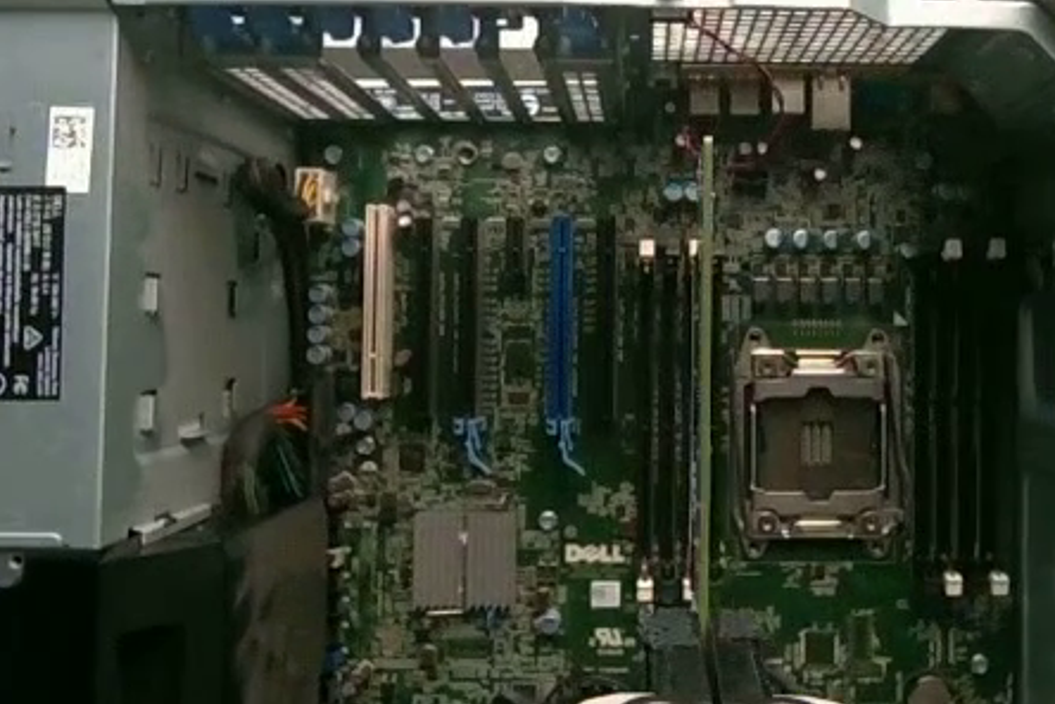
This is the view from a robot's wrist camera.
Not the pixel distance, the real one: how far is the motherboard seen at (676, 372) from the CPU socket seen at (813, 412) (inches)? 2.6 inches
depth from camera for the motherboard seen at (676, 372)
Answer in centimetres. 42.7 centimetres
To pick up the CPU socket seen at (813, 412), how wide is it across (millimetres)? 75 millimetres
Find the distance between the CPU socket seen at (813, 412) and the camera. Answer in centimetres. 42.5 centimetres
